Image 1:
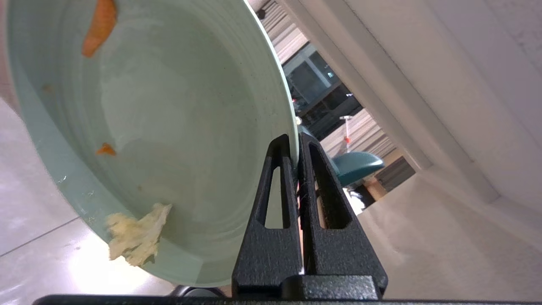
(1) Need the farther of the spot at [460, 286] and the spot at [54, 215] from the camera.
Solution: The spot at [54, 215]
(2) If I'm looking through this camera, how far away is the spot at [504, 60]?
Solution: 192 mm
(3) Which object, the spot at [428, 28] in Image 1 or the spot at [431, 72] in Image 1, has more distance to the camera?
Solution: The spot at [431, 72] in Image 1
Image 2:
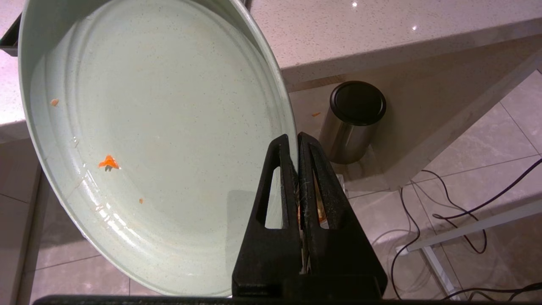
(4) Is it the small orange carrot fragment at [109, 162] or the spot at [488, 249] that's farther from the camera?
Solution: The spot at [488, 249]
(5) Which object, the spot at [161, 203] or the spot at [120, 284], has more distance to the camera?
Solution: The spot at [120, 284]
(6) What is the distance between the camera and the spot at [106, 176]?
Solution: 202 mm
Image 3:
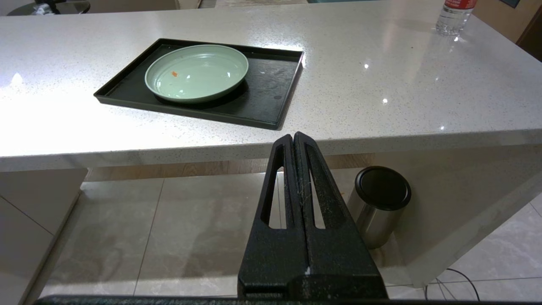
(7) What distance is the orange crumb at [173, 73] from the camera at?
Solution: 568 mm
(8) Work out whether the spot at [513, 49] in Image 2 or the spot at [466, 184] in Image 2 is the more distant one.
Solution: The spot at [466, 184] in Image 2
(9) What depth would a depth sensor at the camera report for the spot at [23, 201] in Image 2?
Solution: 1102 mm
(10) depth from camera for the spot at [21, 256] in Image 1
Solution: 667 mm
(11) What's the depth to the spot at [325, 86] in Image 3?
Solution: 553 mm
